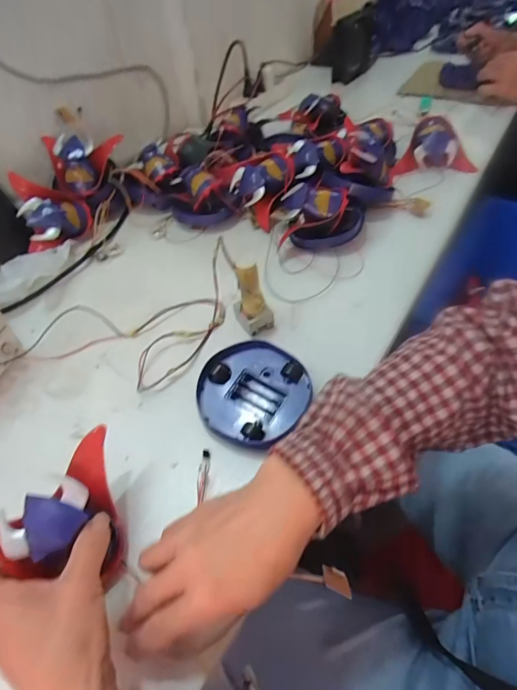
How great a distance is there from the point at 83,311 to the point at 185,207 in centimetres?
21.8

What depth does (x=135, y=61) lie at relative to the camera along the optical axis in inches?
27.65

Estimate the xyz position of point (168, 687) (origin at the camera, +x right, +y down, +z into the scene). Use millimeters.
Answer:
(-61, 234, 273)

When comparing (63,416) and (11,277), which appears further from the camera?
(11,277)

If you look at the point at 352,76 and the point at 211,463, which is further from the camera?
the point at 352,76

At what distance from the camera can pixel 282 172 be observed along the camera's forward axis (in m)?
0.61

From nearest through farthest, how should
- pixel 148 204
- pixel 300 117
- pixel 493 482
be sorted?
pixel 493 482
pixel 148 204
pixel 300 117

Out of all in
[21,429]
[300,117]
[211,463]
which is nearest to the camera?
[211,463]

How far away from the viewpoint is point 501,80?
30.93 inches

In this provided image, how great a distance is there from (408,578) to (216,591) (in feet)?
1.07

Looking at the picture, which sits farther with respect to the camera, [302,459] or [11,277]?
[11,277]

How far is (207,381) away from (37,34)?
0.60 metres

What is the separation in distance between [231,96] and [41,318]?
63.3 cm

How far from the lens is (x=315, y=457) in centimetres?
26.0

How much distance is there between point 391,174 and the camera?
2.125 ft

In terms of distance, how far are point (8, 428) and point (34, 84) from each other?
47.2 cm

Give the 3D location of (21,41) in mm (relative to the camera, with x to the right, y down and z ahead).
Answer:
(-348, -446, 586)

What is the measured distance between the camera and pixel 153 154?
0.62m

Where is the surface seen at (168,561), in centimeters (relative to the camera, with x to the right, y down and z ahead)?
(-6.0, 14.3, 26.3)

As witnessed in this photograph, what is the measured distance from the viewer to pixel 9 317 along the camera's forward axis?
1.728 feet

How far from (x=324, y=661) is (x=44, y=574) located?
0.927 ft

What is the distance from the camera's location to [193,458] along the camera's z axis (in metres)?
0.38

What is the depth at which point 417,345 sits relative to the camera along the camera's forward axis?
31.4cm
